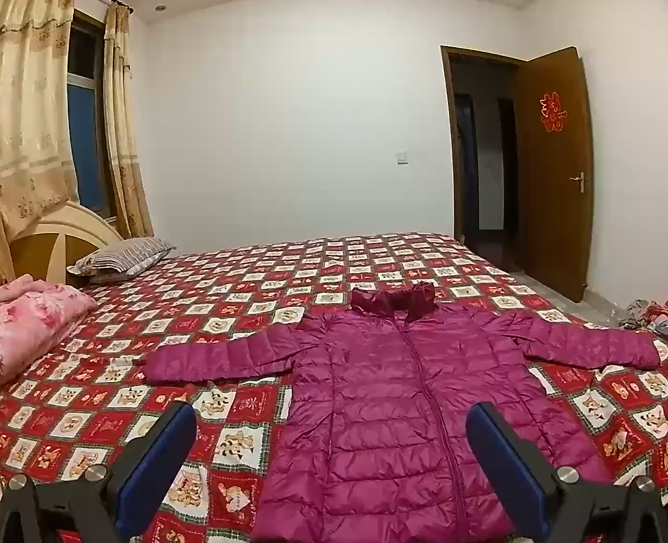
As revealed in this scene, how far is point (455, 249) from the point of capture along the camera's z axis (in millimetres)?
1293

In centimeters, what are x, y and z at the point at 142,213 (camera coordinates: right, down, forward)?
(-129.7, -42.9, 193.0)

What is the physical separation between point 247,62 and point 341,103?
0.814 metres

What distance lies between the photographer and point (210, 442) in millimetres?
395

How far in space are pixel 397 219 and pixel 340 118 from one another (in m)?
0.907

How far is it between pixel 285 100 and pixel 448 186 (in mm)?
1435

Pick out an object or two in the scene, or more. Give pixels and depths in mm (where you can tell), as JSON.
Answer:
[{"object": "folded pink quilt", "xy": [15, 331]}, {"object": "magenta quilted puffer jacket", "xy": [406, 395], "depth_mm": 454}, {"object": "striped pillow", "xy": [126, 257], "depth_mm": 1362}, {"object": "red checked cover", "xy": [232, 315], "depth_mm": 837}]

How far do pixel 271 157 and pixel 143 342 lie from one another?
6.250ft

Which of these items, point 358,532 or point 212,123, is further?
point 212,123

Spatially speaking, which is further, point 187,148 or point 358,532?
point 187,148

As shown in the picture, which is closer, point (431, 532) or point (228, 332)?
point (431, 532)

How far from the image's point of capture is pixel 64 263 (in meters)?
1.223

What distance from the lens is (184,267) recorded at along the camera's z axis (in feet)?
4.696

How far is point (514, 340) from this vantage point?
1.801ft

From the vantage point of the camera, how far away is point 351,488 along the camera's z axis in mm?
313

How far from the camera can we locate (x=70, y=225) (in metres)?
1.277

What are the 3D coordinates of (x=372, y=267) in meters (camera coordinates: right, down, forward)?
(0.132, -0.014, 1.129)

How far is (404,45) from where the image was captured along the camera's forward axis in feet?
6.905
